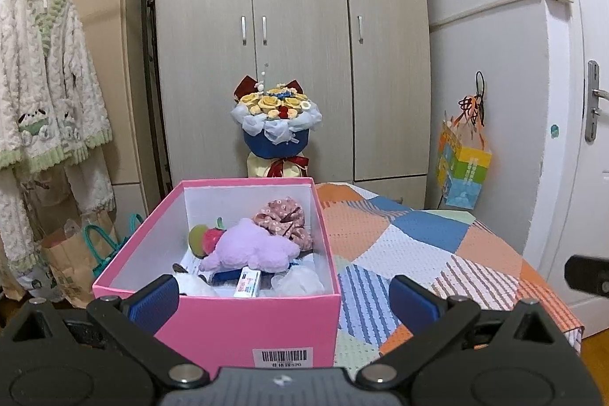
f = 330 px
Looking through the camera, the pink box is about 9.5 inches away.
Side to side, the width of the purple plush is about 4.0 inches.
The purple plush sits 15.4 inches from the camera.
